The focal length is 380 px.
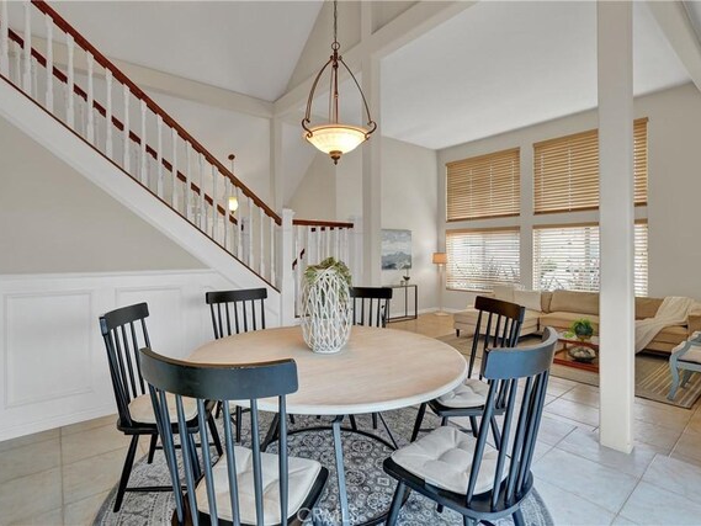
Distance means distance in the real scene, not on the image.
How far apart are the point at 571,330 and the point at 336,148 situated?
352 centimetres

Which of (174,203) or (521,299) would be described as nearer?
(174,203)

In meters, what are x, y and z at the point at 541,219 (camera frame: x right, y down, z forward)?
(3.37, -0.76, 6.76)

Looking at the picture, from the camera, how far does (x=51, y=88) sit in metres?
2.71

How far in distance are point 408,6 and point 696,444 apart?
13.6 feet

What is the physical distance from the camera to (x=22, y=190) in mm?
2546

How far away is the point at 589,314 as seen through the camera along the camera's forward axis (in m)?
5.48

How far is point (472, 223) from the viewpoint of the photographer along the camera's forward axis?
25.8ft

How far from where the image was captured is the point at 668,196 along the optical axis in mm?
5284

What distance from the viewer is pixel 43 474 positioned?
2.09 metres

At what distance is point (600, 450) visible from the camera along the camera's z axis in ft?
7.93

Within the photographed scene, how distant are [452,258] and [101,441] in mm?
7097

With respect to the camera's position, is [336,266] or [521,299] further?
[521,299]

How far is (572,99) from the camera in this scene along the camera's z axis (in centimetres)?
562

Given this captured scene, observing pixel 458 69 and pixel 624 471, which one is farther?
pixel 458 69

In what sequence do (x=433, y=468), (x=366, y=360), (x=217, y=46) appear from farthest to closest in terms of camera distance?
1. (x=217, y=46)
2. (x=366, y=360)
3. (x=433, y=468)

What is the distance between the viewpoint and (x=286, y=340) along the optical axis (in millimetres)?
2104

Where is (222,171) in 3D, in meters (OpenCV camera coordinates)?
(-1.16, -0.83, 3.44)

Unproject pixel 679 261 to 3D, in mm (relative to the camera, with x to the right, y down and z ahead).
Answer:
(4455, -16, 5202)

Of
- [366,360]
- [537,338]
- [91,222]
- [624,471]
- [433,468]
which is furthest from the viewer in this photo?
[537,338]

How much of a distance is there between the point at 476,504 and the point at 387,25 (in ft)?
13.3

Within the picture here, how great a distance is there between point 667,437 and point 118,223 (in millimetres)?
4147

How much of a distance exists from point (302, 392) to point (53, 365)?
7.62ft
